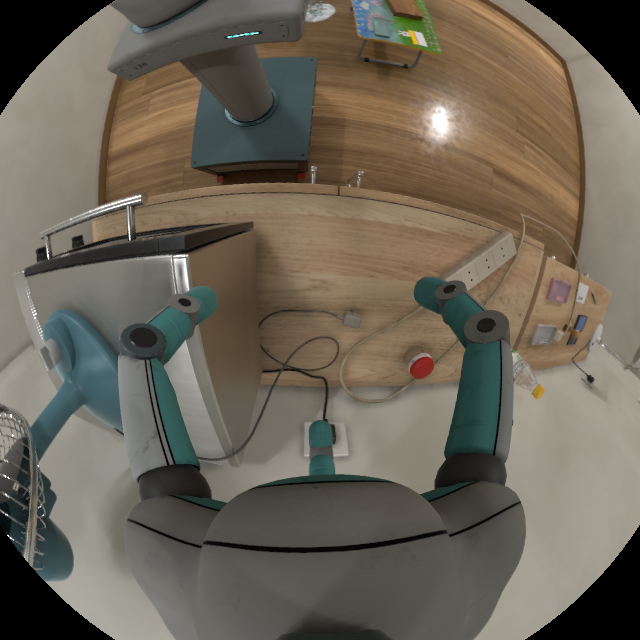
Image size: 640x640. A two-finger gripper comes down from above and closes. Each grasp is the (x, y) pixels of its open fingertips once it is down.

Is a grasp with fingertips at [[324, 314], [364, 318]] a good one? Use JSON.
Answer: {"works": true}

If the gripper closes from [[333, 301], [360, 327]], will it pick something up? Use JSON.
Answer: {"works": true}

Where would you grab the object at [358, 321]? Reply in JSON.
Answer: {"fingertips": [[343, 327], [354, 301]]}

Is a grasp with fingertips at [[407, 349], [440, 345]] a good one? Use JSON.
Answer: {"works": false, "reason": "slips"}

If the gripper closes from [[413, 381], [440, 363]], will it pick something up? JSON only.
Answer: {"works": false, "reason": "misses"}

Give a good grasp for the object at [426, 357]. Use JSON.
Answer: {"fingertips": [[403, 371], [432, 351]]}

